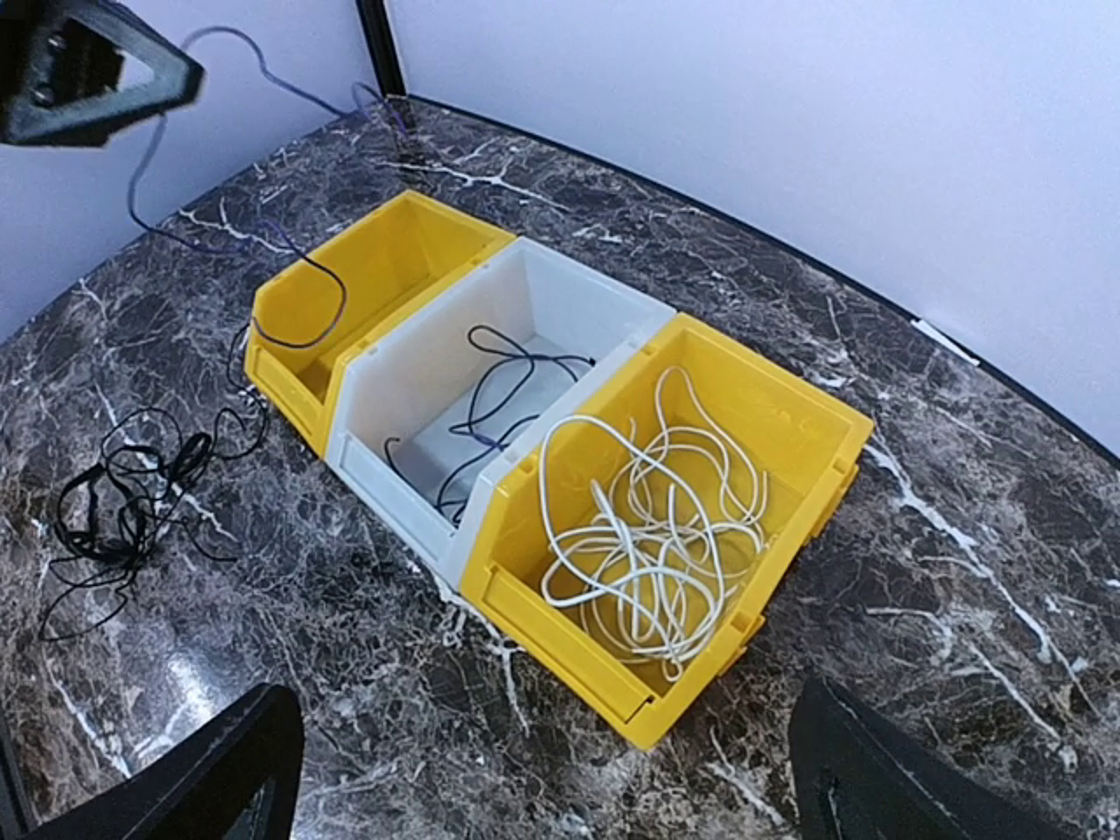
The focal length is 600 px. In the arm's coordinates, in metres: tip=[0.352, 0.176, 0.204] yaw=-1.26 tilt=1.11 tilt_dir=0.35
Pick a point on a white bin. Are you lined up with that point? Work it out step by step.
White bin: at (410, 385)
Spot straight below the gripper: (579, 786)
Offset right in the picture ≈ -0.094 m
Offset up in the picture ≈ 0.217 m
Picture right, in the arm's axes = (cos(yaw), sin(yaw)) = (cos(-1.26), sin(-1.26)) = (0.306, -0.952)
Picture up, in the arm's axes = (-sin(yaw), cos(yaw)) = (0.952, 0.306)
Move = offset right × picture right + offset up × picture up = -0.094 × (0.306, -0.952) + 0.217 × (0.952, 0.306) = (0.178, 0.156) m
Target = tip + move = (0.352, 0.176) + (0.178, 0.156) = (0.530, 0.332) m
Length of the move = √(0.178² + 0.156²) = 0.237 m
Lined up (within 0.02 m)? 0.237 ≥ 0.02, so no
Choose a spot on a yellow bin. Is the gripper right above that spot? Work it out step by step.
Yellow bin: at (798, 433)
Spot straight below the gripper: (579, 786)
Offset right in the picture ≈ 0.119 m
Offset up in the picture ≈ 0.157 m
Picture right, in the arm's axes = (cos(yaw), sin(yaw)) = (cos(-1.26), sin(-1.26)) = (0.306, -0.952)
Picture up, in the arm's axes = (-sin(yaw), cos(yaw)) = (0.952, 0.306)
Move = offset right × picture right + offset up × picture up = 0.119 × (0.306, -0.952) + 0.157 × (0.952, 0.306) = (0.186, -0.065) m
Target = tip + move = (0.352, 0.176) + (0.186, -0.065) = (0.538, 0.111) m
Length of the move = √(0.186² + (-0.065)²) = 0.197 m
Lined up (within 0.02 m)? 0.197 ≥ 0.02, so no
